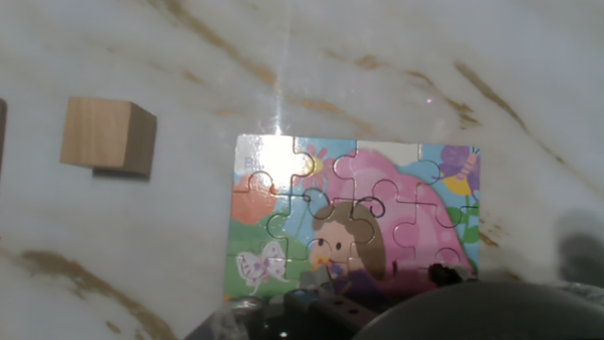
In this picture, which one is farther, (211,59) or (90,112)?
(211,59)

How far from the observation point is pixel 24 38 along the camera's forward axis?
0.768 ft

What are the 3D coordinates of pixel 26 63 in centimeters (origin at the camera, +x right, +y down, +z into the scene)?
(-14.2, -5.5, 23.3)

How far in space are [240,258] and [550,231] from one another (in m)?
0.150

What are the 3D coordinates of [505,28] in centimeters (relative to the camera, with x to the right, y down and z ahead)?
(10.2, -7.1, 22.8)

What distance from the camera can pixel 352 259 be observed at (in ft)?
0.705

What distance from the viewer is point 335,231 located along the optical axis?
0.710ft

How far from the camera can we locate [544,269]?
215 mm

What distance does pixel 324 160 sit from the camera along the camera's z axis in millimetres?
221

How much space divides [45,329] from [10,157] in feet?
0.287

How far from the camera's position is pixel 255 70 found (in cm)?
22.9

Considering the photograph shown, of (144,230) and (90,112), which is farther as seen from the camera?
(144,230)

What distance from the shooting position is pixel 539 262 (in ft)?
0.705

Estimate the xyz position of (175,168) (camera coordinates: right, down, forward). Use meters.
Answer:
(-0.063, -0.001, 0.225)

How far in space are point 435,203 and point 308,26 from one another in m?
0.110

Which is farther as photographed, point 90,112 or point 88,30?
point 88,30

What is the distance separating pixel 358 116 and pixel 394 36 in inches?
1.78

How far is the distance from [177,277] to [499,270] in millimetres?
155

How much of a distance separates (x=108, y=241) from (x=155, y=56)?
9.6 cm

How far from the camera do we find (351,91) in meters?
0.227

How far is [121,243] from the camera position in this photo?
221 mm
